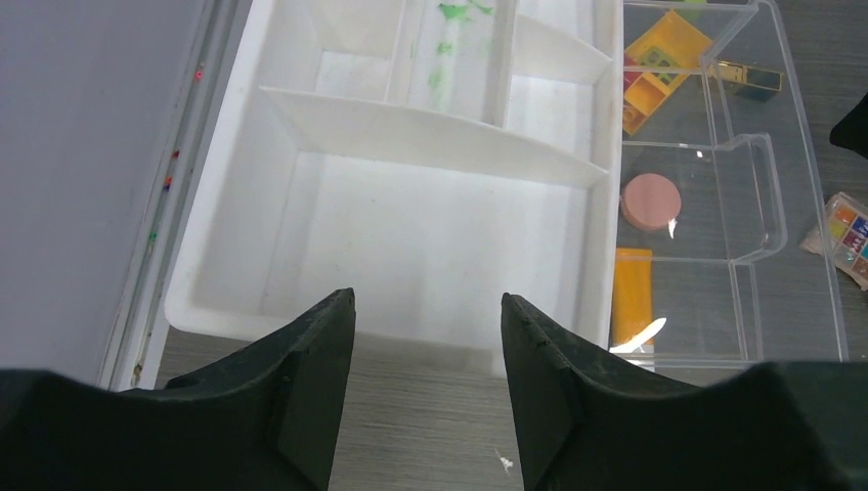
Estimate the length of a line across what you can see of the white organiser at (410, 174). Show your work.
Actual span ≈ 17.6 cm
Edge pixels: (208, 156), (618, 181)
Apparent span = √((618 − 208)² + (181 − 156)²) = 411 px
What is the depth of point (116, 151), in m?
0.43
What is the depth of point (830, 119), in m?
0.47
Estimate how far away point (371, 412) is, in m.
0.39
